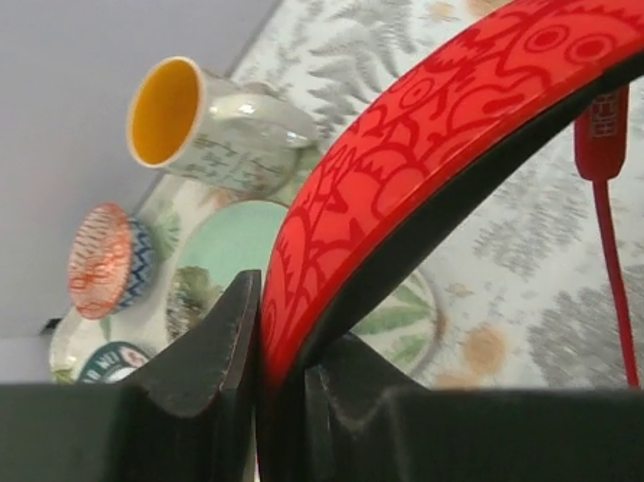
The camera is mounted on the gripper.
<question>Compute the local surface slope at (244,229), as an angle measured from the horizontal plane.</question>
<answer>16 deg</answer>
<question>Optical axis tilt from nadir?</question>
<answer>36 deg</answer>
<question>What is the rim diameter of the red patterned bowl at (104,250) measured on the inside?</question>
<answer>10.9 centimeters</answer>
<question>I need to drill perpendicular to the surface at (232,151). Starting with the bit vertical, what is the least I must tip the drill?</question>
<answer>89 deg</answer>
